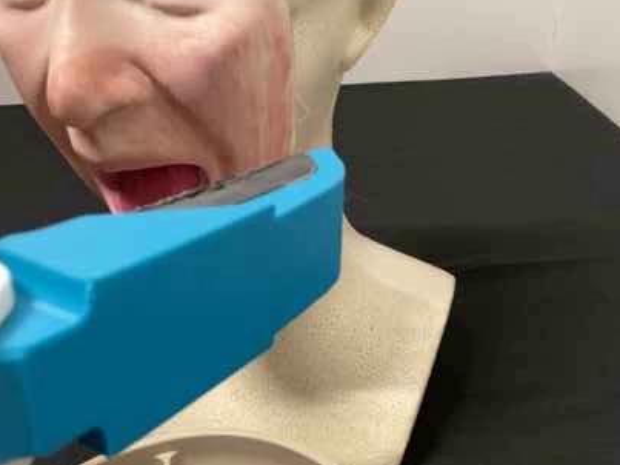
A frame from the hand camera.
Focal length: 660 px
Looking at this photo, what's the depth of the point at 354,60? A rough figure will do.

~12 in

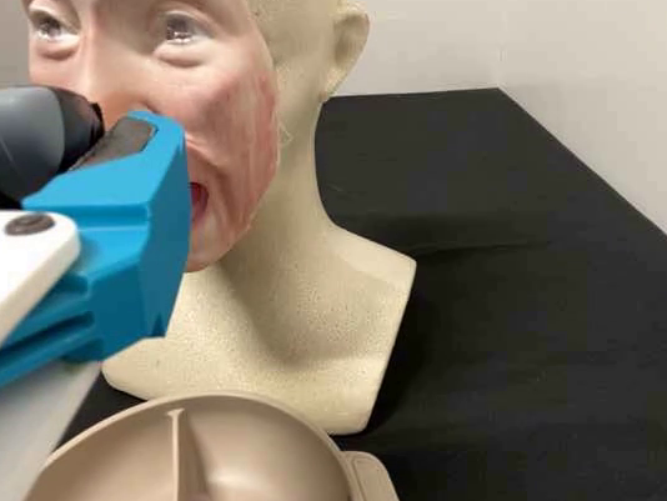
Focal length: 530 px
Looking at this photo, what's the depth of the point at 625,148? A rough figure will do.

~22 in

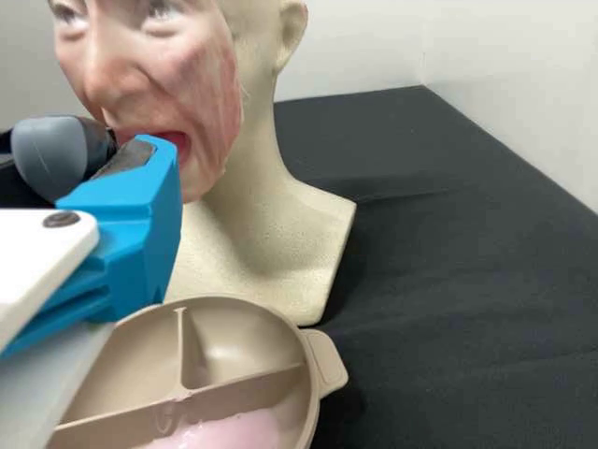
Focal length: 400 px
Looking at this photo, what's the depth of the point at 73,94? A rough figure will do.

~35 in

